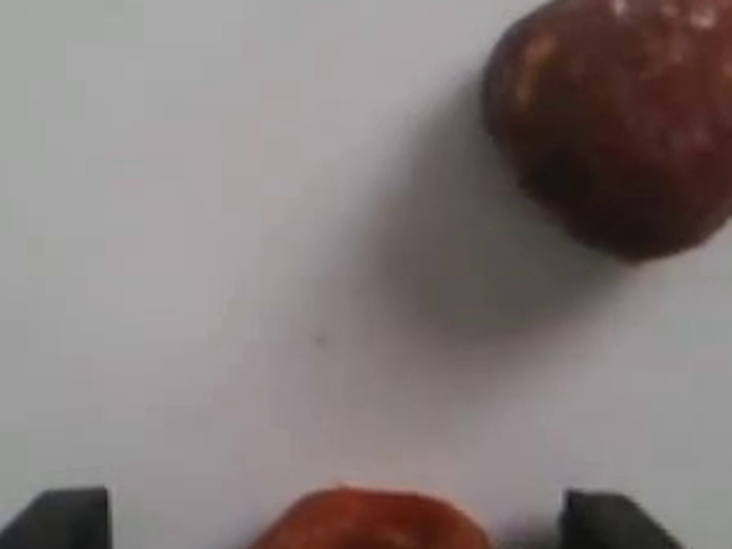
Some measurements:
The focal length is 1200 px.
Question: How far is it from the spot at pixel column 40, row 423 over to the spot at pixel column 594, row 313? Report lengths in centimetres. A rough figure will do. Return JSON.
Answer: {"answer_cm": 6}

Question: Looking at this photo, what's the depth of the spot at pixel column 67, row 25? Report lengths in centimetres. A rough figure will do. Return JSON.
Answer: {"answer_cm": 12}

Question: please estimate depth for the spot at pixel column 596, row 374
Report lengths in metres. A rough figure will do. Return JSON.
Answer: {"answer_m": 0.13}

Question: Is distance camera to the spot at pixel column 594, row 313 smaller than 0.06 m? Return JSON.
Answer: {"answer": false}

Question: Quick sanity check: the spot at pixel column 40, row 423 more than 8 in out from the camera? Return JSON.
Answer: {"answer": false}

